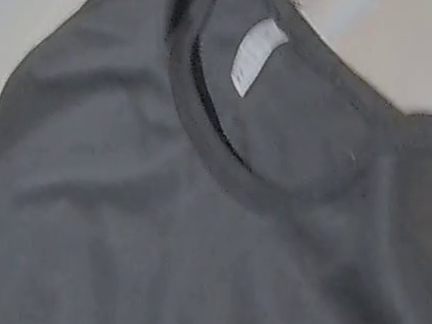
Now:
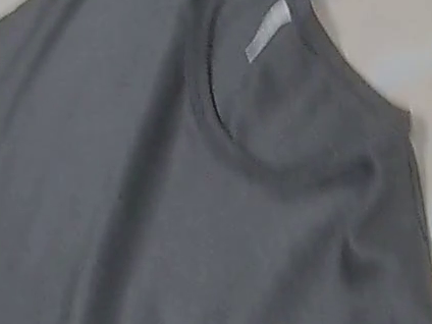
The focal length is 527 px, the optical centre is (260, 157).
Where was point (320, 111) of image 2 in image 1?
[278, 290]
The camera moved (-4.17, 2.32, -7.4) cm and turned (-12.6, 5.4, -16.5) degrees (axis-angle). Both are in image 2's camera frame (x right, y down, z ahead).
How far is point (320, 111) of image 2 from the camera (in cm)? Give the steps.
Same point in image 1: (278, 290)
Lens distortion: small
Without the rotation = (278, 290) rotated by (12.6, -5.4, 16.5) degrees = (208, 166)
Shift in x = 208 − 320 = -112 px
Pixels from centre = 208 − 260 = -52 px
Depth = (focal length × move right − pixels from centre × move ahead) / shift = (527 × (-4.17) − (-52) × (-7.4)) / (-112) = (-2197.59 − 384.8) / (-112) = -2582.39 / (-112) = 23.1 cm
